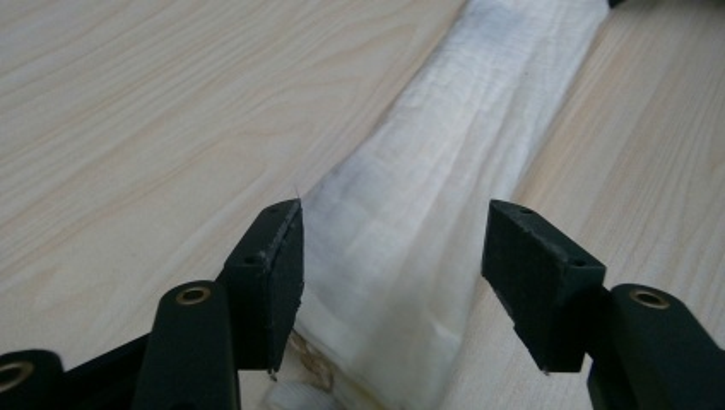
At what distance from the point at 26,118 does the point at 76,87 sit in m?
0.025

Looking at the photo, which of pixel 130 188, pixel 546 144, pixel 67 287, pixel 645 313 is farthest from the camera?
pixel 546 144

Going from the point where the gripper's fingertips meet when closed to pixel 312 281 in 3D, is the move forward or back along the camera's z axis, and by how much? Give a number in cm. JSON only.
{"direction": "forward", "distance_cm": 3.1}

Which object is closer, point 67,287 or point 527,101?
point 67,287

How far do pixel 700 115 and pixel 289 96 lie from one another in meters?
0.217

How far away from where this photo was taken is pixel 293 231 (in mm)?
91

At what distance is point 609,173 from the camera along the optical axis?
0.176 meters

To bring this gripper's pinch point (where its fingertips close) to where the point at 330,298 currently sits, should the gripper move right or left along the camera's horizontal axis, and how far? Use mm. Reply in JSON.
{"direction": "left", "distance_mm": 22}

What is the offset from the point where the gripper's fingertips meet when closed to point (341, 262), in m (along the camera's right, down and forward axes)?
(-0.018, 0.015, 0.035)

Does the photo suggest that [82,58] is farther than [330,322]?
Yes

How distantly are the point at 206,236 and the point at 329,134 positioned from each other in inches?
2.83

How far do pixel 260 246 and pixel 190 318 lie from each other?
2.0 cm

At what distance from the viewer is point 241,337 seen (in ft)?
0.236

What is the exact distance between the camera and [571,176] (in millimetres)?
174

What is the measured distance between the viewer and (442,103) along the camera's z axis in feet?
0.625

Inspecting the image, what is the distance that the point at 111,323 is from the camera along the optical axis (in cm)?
13.3

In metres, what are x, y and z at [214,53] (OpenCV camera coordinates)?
(-0.079, -0.081, 0.198)

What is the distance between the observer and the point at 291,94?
0.188 meters

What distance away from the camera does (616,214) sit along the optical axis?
6.53 inches

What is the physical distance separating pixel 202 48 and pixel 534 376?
8.62 inches

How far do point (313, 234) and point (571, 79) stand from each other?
0.546 ft

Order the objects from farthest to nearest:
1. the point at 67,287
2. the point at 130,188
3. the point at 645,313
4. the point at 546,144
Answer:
the point at 546,144 → the point at 130,188 → the point at 67,287 → the point at 645,313

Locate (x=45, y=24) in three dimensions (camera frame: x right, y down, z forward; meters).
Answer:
(-0.172, -0.098, 0.200)

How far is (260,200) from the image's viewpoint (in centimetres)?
15.9

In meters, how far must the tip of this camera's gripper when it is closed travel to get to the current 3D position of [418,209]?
0.050

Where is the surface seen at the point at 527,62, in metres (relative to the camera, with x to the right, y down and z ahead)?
(0.093, -0.081, 0.209)

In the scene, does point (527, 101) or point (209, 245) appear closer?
point (209, 245)
